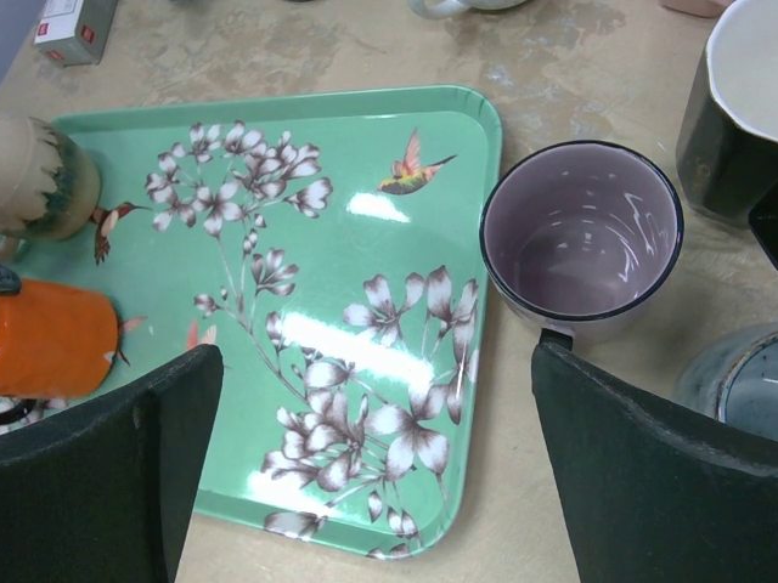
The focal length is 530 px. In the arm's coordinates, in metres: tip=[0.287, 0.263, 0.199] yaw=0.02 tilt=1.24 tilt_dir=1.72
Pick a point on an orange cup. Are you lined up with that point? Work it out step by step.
Orange cup: at (26, 345)
Spot straight below the gripper: (484, 417)
Error right in the image ≈ -0.287 m
Error up in the image ≈ 0.048 m
Image right, in the arm's axes = (cos(yaw), sin(yaw)) = (cos(0.02), sin(0.02)) = (1.000, 0.020)
Image up, in the arm's axes = (-sin(yaw), cos(yaw)) = (-0.020, 1.000)
Move = error right × image right + error up × image up = -0.287 × (1.000, 0.020) + 0.048 × (-0.020, 1.000) = (-0.288, 0.042) m
Goal = tip + move = (0.287, 0.263) + (-0.288, 0.042) = (-0.001, 0.305) m
Distance to move = √((-0.288)² + 0.042²) = 0.291 m
Lined up (within 0.02 m)? 0.291 ≥ 0.02, so no
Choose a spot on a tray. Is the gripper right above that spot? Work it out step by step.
Tray: at (294, 260)
Spot straight below the gripper: (484, 417)
Error right in the image ≈ -0.128 m
Error up in the image ≈ 0.115 m
Image right, in the arm's axes = (cos(yaw), sin(yaw)) = (cos(0.02), sin(0.02)) = (1.000, 0.020)
Image up, in the arm's axes = (-sin(yaw), cos(yaw)) = (-0.020, 1.000)
Move = error right × image right + error up × image up = -0.128 × (1.000, 0.020) + 0.115 × (-0.020, 1.000) = (-0.130, 0.112) m
Goal = tip + move = (0.287, 0.263) + (-0.130, 0.112) = (0.157, 0.375) m
Distance to move = √((-0.130)² + 0.112²) = 0.172 m
Lined up (within 0.02 m)? 0.172 ≥ 0.02, so no
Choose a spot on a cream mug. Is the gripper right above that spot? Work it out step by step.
Cream mug: at (18, 175)
Spot straight below the gripper: (484, 417)
Error right in the image ≈ -0.326 m
Error up in the image ≈ 0.183 m
Image right, in the arm's axes = (cos(yaw), sin(yaw)) = (cos(0.02), sin(0.02)) = (1.000, 0.020)
Image up, in the arm's axes = (-sin(yaw), cos(yaw)) = (-0.020, 1.000)
Move = error right × image right + error up × image up = -0.326 × (1.000, 0.020) + 0.183 × (-0.020, 1.000) = (-0.330, 0.176) m
Goal = tip + move = (0.287, 0.263) + (-0.330, 0.176) = (-0.043, 0.439) m
Distance to move = √((-0.330)² + 0.176²) = 0.374 m
Lined up (within 0.02 m)? 0.374 ≥ 0.02, so no
